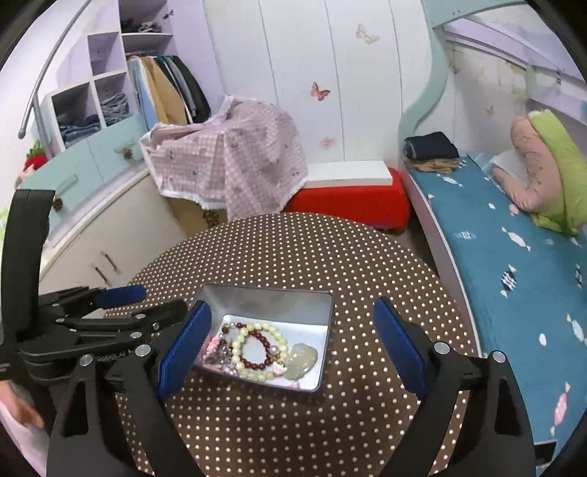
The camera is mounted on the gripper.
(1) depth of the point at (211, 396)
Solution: 7.8 in
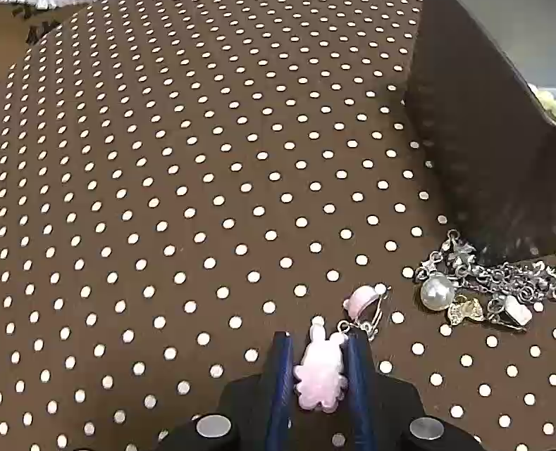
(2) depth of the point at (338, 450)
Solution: 4.5 in
